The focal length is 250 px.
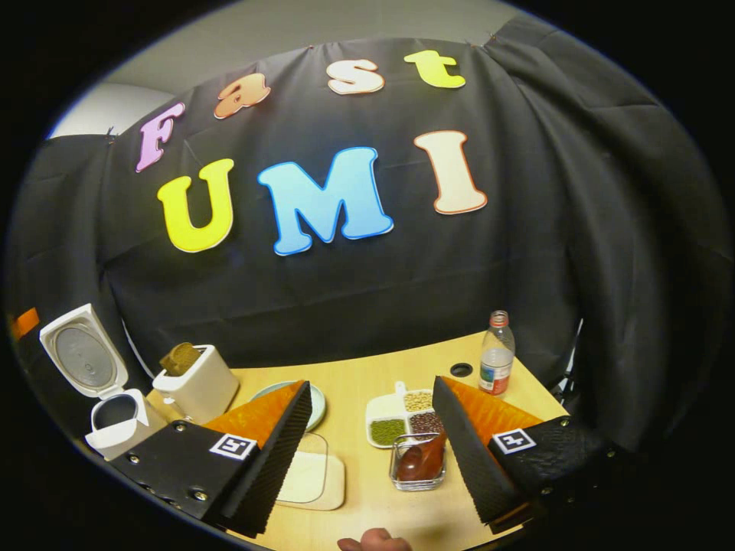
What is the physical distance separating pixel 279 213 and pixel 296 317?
35.7 centimetres

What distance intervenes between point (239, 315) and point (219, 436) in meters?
0.751

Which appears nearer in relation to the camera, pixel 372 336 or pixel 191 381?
pixel 191 381

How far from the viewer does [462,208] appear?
0.674 m

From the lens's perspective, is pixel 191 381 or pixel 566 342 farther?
pixel 566 342

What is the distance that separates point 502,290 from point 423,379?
0.446 m

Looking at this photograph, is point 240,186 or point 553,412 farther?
point 240,186

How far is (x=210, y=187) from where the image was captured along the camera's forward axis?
0.620 m

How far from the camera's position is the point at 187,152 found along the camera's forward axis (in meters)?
0.586

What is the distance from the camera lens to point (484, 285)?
2.391ft

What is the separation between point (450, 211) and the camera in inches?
26.63

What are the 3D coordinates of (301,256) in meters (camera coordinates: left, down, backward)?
(0.191, -0.062, -0.692)

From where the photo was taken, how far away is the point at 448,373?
0.512 metres

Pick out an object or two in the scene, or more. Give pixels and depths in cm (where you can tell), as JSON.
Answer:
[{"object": "toaster", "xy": [194, 386], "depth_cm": 39.1}, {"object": "pale green plate", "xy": [315, 402]}, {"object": "water bottle", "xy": [495, 363]}, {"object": "open rice cooker", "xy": [114, 424]}, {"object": "wire chopstick holder", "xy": [420, 485]}, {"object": "wooden table", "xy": [367, 378], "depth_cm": 56.2}]

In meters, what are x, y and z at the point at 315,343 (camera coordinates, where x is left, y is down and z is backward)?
(0.166, 0.246, -0.751)

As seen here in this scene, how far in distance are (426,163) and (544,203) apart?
0.395 metres

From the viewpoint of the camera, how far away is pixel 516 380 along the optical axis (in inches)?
16.41

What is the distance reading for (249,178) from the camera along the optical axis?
62.9cm
